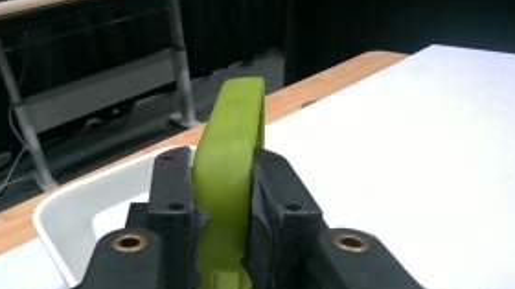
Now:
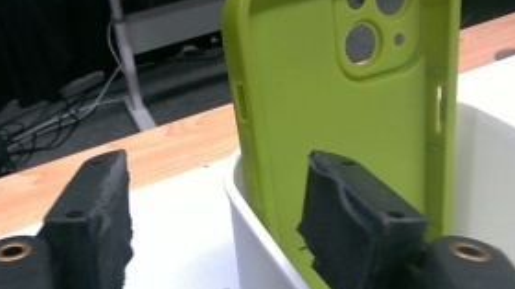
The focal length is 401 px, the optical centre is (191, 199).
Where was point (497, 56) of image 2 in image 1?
[302, 106]
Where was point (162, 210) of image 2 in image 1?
[36, 260]
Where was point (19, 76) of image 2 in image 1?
out of view
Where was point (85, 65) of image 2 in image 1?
out of view
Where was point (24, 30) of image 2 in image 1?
out of view
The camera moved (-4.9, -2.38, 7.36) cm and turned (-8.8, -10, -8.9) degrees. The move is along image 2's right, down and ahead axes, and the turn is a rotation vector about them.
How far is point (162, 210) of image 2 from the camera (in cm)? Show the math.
Same point in image 1: (36, 260)
Lens distortion: small
Corrected for the turn = (36, 260) rotated by (8.8, 10, 8.9) degrees = (110, 179)
Shift in x = 110 − 162 = -52 px
Pixels from centre = 110 − 191 = -81 px
Depth = (focal length × move right − pixels from centre × move ahead) / shift = (401 × (-4.9) − (-81) × 7.36) / (-52) = (-1964.9 − (-596.16)) / (-52) = -1368.74 / (-52) = 26.3 cm
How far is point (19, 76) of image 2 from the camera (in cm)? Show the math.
Same point in image 1: out of view, so can't triangulate
Estimated depth ≈ 176.0 cm
